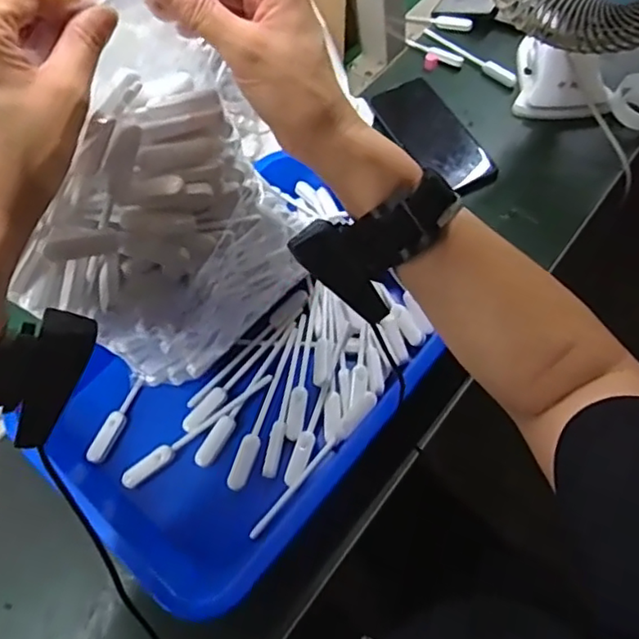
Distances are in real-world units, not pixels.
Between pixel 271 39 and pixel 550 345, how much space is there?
0.757ft

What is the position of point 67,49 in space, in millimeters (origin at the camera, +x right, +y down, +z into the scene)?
(-124, -134, 298)

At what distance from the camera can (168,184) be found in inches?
14.35

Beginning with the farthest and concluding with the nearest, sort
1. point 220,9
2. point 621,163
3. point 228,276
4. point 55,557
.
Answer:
point 621,163 → point 55,557 → point 228,276 → point 220,9

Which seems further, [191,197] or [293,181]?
[293,181]

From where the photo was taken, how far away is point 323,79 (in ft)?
1.039

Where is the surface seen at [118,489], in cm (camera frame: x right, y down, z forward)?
(-16.4, 13.8, 51.8)

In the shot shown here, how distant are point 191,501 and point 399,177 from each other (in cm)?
32.3

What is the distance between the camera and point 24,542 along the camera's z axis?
50.8 centimetres

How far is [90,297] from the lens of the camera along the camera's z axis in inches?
15.56

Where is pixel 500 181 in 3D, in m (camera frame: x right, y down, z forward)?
(0.188, -0.144, 0.608)

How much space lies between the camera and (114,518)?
19.71 inches

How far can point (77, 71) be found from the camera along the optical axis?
0.296 metres

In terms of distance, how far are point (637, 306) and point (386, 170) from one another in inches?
39.81

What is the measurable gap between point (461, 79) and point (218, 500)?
1.698ft

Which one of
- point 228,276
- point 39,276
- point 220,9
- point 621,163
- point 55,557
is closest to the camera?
point 220,9

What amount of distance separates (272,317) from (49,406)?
0.809ft

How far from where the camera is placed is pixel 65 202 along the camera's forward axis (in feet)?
1.196

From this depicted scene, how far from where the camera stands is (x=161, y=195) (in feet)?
1.198

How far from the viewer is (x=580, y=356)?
34.0cm

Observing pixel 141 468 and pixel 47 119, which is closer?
pixel 47 119

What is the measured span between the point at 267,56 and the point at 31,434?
236 mm
